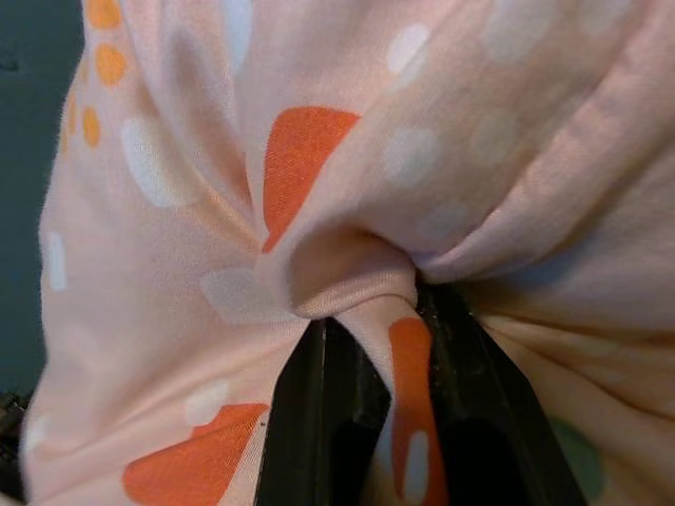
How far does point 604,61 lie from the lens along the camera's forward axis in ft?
0.185

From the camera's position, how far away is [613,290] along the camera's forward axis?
73 millimetres

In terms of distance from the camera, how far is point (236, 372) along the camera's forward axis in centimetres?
10.2

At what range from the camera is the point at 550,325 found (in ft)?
0.294

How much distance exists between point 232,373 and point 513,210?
2.91 inches

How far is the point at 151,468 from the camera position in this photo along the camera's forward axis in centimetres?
9.6

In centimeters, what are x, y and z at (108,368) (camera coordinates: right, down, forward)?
(-6.3, 3.3, 11.6)

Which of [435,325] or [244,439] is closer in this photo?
[435,325]

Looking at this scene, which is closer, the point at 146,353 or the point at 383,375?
the point at 383,375

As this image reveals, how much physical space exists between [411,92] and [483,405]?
4.5 centimetres

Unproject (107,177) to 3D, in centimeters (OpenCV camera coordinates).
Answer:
(-5.2, -1.6, 9.7)

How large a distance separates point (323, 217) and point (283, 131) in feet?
0.054

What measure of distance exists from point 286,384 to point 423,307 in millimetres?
26

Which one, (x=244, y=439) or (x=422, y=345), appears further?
(x=244, y=439)

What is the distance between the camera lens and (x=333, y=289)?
68mm

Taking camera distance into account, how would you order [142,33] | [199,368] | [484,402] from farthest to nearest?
1. [199,368]
2. [142,33]
3. [484,402]

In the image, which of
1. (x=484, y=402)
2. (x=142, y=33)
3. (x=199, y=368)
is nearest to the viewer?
(x=484, y=402)

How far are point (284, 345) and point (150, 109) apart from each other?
0.192 feet

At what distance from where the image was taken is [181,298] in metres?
0.102

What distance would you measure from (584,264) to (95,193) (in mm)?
104

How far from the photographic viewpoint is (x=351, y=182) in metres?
0.058

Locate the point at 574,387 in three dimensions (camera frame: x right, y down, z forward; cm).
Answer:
(5.0, 3.0, 9.0)

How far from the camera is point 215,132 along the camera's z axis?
0.275 ft
